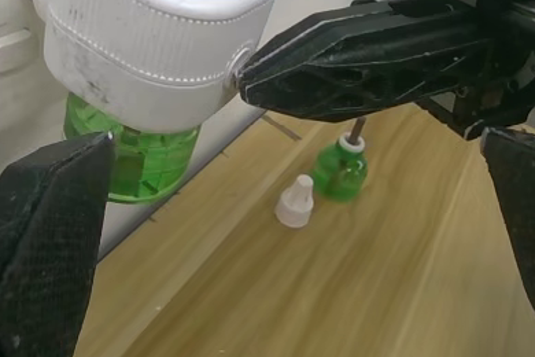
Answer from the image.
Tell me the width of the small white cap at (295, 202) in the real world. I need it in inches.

1.0

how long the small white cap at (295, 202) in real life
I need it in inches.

1.6

